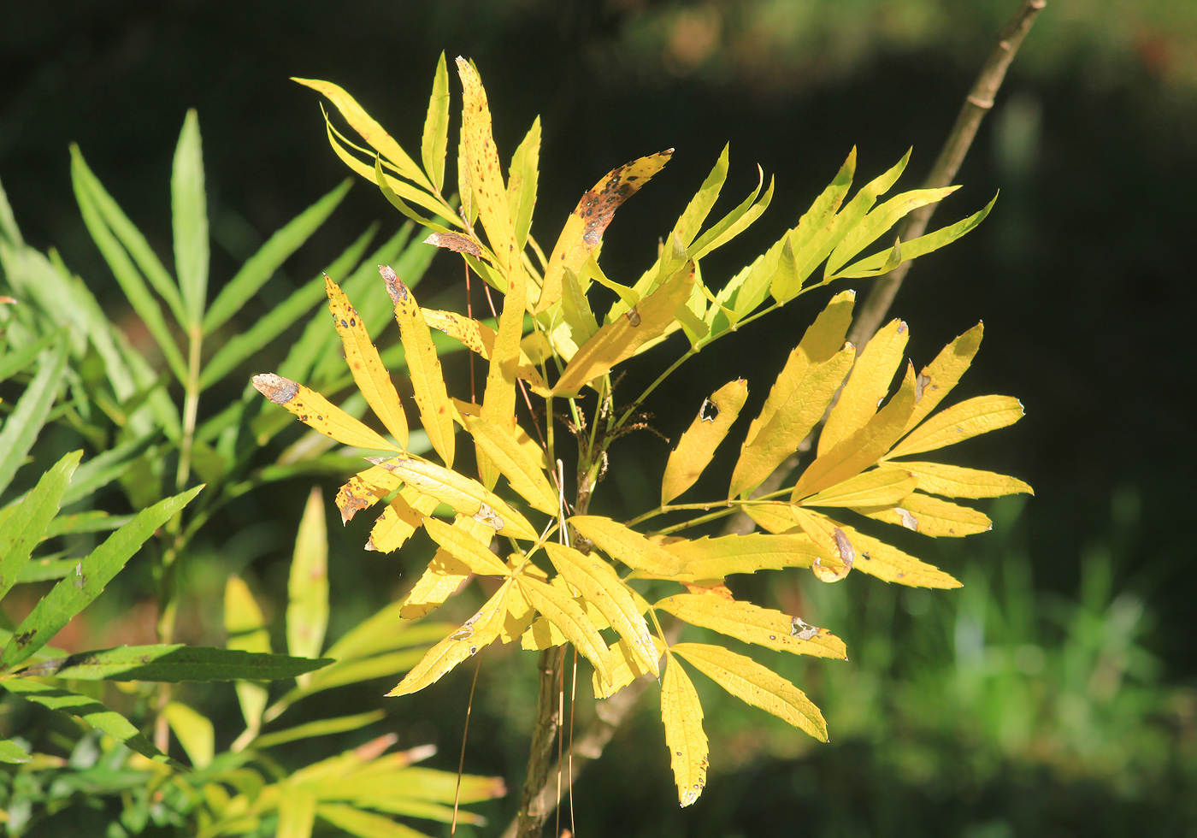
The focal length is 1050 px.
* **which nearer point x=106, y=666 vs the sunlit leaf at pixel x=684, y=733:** sunlit leaf at pixel x=684, y=733
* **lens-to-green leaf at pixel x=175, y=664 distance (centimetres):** 44.3
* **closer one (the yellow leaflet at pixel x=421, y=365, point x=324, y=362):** yellow leaflet at pixel x=421, y=365
